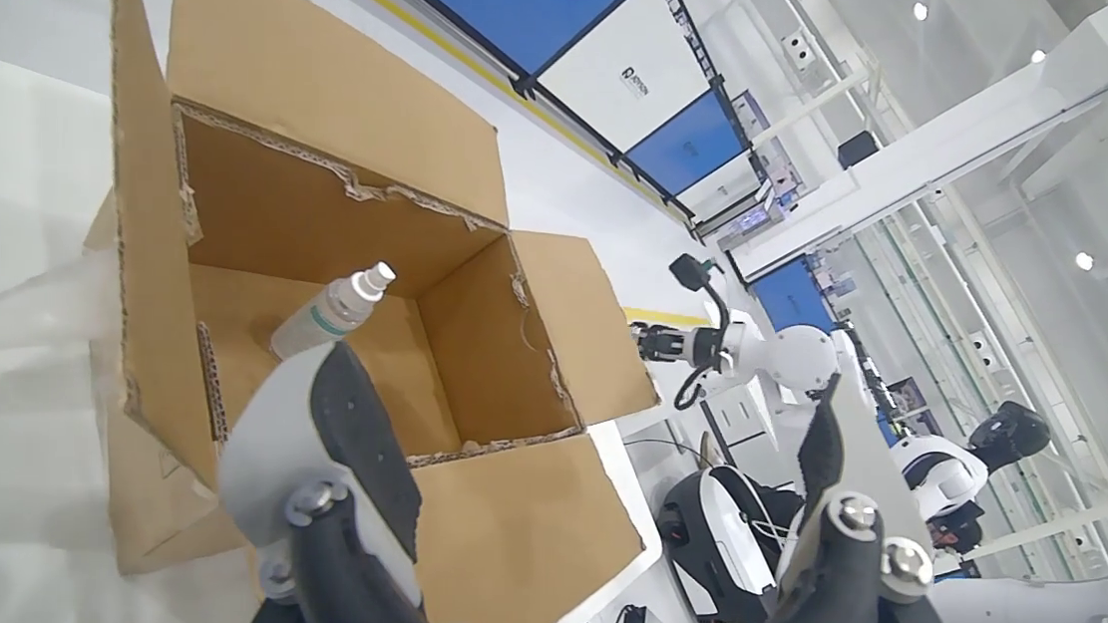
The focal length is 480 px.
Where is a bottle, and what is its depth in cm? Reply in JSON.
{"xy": [338, 316], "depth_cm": 36.6}
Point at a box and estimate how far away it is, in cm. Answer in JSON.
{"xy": [274, 168], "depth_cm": 31.9}
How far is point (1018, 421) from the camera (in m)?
1.56
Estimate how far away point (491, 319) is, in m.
0.50
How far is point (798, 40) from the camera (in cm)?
543.0
